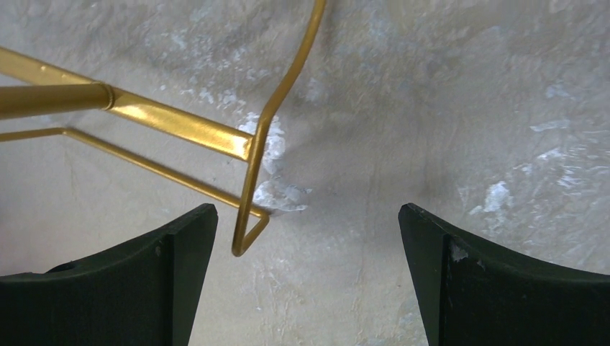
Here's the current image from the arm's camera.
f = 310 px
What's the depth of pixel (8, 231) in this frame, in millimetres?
Estimated at 253 mm.

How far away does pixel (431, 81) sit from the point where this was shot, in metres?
The depth is 0.143 m.

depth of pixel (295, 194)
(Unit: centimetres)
Approximately 17.7 cm.

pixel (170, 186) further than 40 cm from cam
No

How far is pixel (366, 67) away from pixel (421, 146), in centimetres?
Around 4.6 cm.

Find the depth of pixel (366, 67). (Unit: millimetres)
I'd say 148 mm.

